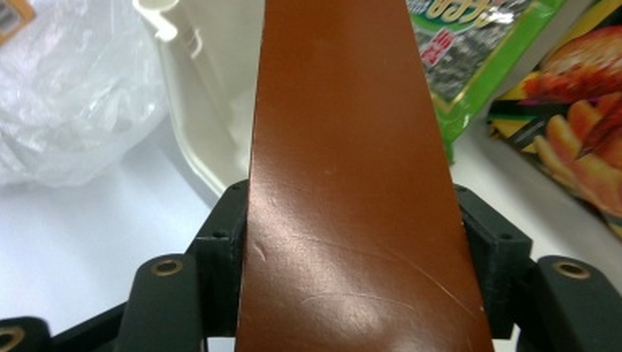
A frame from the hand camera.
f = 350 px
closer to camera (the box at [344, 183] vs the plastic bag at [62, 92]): the box
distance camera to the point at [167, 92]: 14.8 centimetres
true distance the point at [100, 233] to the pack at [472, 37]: 21.3 centimetres
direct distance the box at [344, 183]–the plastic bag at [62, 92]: 15.8 centimetres
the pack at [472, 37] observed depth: 17.7 centimetres
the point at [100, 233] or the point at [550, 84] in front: the point at [550, 84]
